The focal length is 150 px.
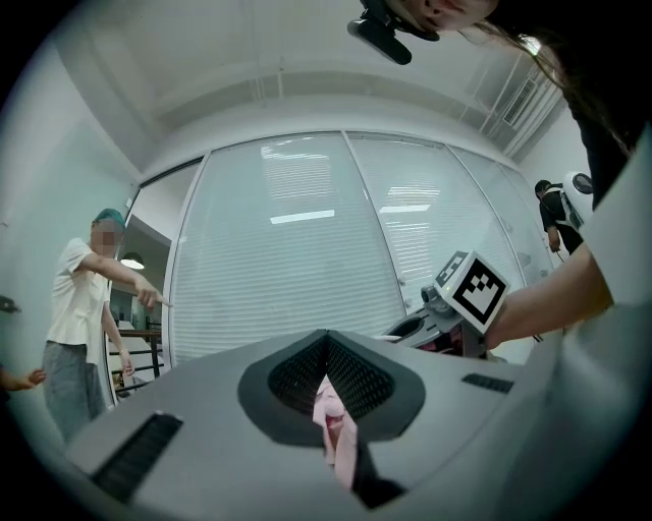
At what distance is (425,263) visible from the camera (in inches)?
26.26

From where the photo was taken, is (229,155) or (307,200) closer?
(307,200)

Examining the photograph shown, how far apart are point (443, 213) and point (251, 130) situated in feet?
5.36

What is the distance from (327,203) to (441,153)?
4.218 feet

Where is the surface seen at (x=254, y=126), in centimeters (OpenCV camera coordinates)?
(-66.4, -119.0, 106.5)

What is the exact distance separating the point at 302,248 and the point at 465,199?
3.875ft

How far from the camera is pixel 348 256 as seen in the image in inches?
26.32

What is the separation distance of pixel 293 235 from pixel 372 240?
366 mm

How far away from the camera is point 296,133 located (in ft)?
3.27

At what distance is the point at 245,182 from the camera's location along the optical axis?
810 millimetres

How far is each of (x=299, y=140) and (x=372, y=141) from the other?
56.6 cm

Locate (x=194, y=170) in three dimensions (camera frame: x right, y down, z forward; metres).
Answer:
(-1.095, -0.717, 0.924)

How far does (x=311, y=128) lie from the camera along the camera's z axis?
40.50 inches

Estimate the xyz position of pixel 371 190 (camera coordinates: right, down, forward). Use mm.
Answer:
(246, -376, 807)

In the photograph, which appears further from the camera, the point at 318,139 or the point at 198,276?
the point at 318,139

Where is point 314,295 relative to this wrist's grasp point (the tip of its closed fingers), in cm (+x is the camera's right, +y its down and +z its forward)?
(-6.1, 10.1, 49.7)

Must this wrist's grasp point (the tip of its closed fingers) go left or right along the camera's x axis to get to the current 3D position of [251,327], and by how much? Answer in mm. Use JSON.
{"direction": "left", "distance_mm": 316}

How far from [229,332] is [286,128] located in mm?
1472

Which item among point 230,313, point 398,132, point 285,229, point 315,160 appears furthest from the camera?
point 398,132

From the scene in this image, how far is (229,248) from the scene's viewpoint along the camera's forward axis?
0.66 metres

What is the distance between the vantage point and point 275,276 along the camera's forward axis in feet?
2.06

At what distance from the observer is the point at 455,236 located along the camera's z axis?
73.2 centimetres

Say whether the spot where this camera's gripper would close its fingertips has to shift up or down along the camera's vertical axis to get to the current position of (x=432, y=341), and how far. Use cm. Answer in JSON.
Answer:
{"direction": "down", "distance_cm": 4.2}

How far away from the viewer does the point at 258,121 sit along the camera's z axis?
3.621 feet

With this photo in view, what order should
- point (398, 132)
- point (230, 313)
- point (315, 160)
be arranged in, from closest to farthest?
point (230, 313) < point (315, 160) < point (398, 132)

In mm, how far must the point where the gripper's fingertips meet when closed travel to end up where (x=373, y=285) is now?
553
